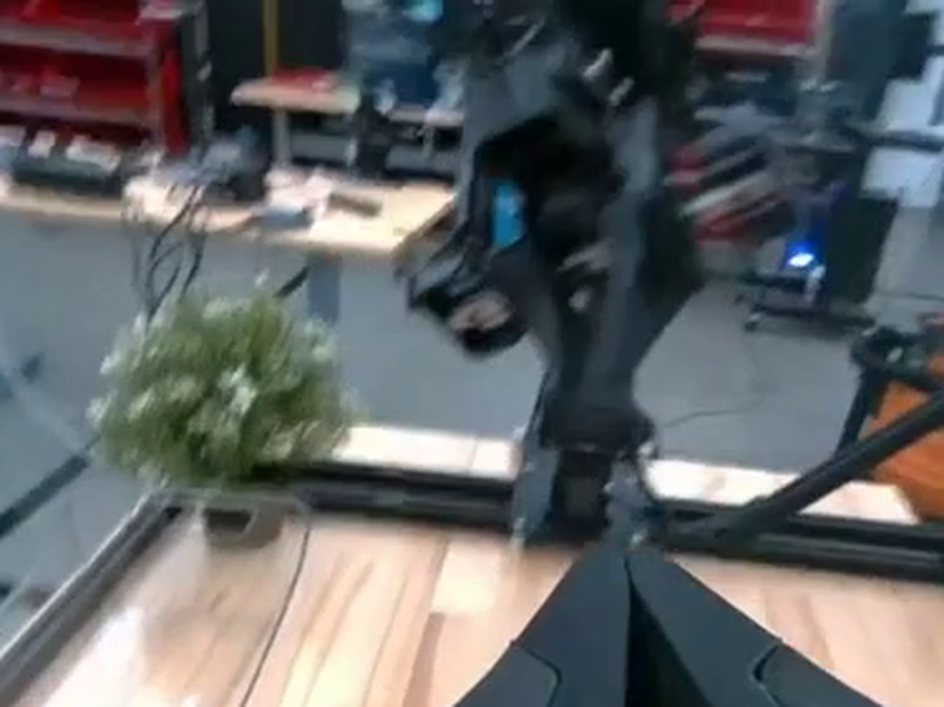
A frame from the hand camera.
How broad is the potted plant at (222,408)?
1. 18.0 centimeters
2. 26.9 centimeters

1

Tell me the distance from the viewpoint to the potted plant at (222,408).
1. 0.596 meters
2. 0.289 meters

1

